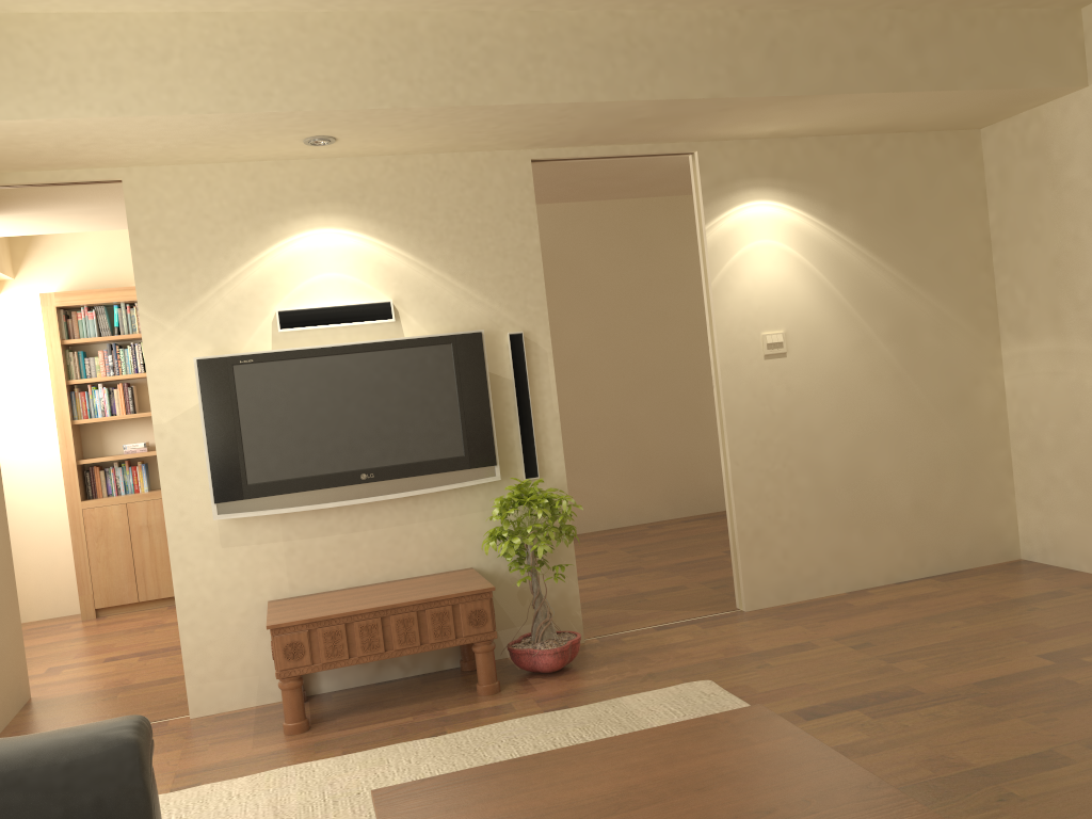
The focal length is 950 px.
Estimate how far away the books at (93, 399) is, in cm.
722.5
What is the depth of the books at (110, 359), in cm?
726.5
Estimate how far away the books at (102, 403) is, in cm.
724.1
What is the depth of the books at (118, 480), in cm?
731.4
